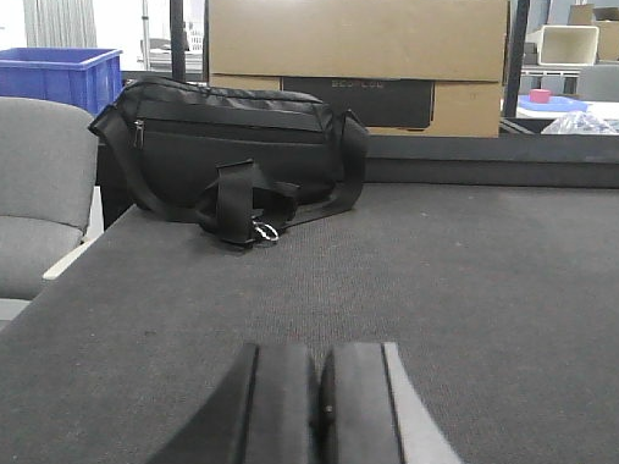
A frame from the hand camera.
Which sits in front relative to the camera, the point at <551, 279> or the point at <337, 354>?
point at <337, 354>
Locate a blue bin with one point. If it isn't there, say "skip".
<45, 73>
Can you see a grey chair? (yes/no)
Yes
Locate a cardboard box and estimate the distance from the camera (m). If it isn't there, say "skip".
<358, 58>, 0.900 meters
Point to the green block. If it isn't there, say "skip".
skip
